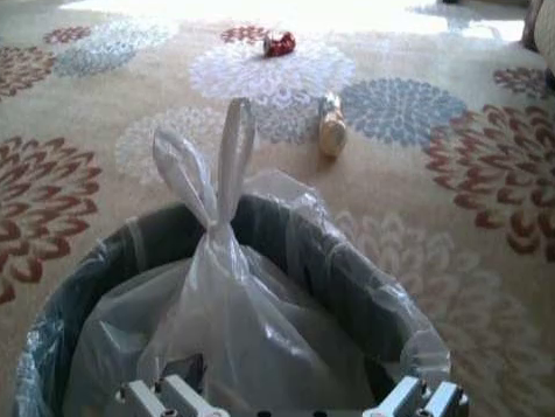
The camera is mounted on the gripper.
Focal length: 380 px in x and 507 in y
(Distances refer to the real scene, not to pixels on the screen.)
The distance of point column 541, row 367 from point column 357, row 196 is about 379mm.
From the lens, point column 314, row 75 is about 1257mm away.
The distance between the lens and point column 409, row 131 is 973mm.
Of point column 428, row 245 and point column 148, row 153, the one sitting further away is point column 148, row 153.
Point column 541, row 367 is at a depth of 498mm.
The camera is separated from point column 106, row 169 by 868mm.
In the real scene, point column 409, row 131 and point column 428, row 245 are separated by 364mm, point to point.
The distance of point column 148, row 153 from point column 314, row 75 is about 591mm.
